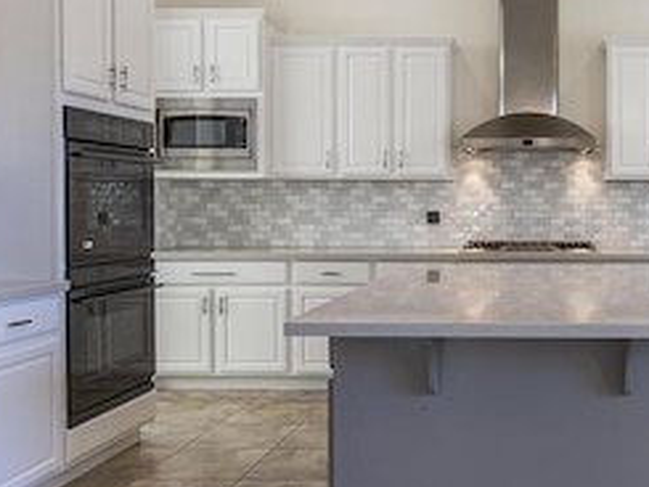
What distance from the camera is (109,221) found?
3928 mm

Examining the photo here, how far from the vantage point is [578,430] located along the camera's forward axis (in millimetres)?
2295

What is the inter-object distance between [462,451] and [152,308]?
2.30 meters

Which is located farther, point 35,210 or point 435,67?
point 435,67

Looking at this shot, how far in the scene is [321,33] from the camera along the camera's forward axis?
220 inches

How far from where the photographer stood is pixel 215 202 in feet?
18.9

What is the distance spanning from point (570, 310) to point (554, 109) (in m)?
3.18

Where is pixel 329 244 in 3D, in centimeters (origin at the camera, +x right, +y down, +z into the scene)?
(8, 0, 561)

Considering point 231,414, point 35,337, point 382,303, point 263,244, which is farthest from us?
point 263,244

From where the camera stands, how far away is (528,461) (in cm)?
234

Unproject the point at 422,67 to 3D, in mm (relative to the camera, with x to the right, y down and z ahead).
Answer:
(660, -1165, 5061)

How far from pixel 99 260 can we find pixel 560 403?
232 cm

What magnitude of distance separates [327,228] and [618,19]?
253 cm

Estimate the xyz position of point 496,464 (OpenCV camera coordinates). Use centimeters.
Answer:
(54, 69, 237)

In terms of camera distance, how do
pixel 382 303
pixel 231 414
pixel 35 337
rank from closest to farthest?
pixel 382 303
pixel 35 337
pixel 231 414

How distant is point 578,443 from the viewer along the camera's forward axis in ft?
7.53

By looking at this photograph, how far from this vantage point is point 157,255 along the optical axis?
531 centimetres

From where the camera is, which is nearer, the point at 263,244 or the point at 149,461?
the point at 149,461

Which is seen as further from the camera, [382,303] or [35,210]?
[35,210]

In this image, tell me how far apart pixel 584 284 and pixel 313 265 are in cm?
252

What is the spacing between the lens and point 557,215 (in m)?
5.19

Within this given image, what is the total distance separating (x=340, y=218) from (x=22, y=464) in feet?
8.91

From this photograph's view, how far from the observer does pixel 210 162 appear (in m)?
5.28
